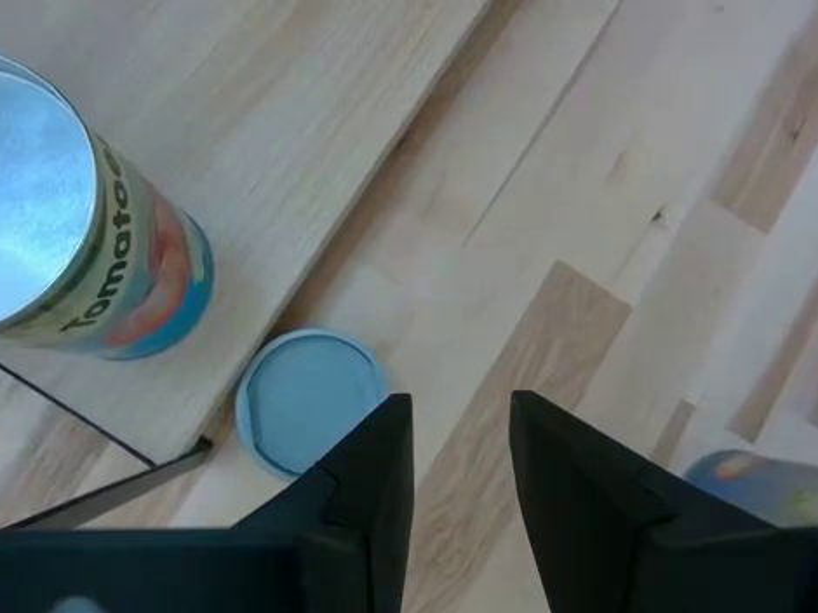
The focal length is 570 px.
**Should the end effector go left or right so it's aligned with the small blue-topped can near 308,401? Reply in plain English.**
The small blue-topped can near 308,401 lies to the gripper's left.

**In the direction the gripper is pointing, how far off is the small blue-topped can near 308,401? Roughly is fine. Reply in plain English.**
The forward offset of the small blue-topped can near 308,401 from the gripper's fingertips along the approach axis is 12 centimeters.

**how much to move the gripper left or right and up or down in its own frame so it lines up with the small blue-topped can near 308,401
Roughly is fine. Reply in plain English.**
To line the gripper up with the small blue-topped can near 308,401 in its own frame, it should move 5 centimeters left and 6 centimeters down.

